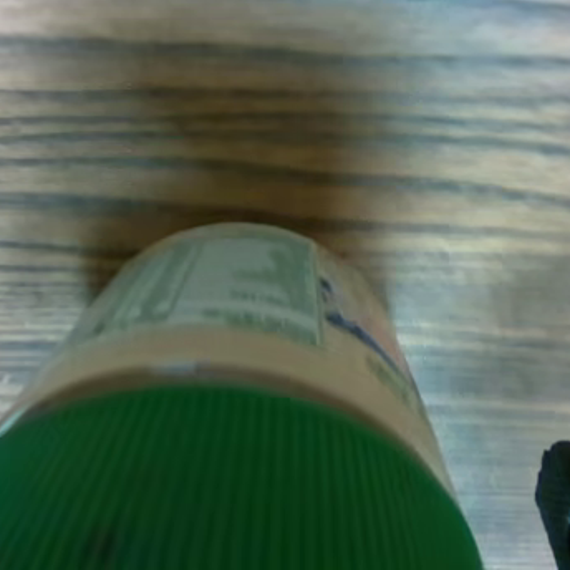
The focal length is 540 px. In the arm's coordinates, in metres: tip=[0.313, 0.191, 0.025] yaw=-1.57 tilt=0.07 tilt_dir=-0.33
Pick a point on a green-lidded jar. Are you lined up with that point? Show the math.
Green-lidded jar: at (214, 443)
Going straight down, the gripper lands at: (282, 369)
Offset right in the picture ~ -0.008 m
Offset up in the picture ~ 0.029 m (measured in the arm's xy plane; from this camera angle, the point appears below the landing spot)
Picture right, in the arm's axes = (cos(yaw), sin(yaw)) = (cos(-1.57), sin(-1.57)) = (0.001, -1.000)
Picture up, in the arm's axes = (-sin(yaw), cos(yaw)) = (1.000, 0.001)
Move = offset right * picture right + offset up * picture up = -0.008 * (0.001, -1.000) + 0.029 * (1.000, 0.001) = (0.029, 0.008) m
Target = tip + move = (0.313, 0.191) + (0.029, 0.008) = (0.342, 0.199) m
Distance to move = sqrt(0.029**2 + 0.008**2) = 0.030 m
Lined up (within 0.02 m)? 0.030 >= 0.02, so no
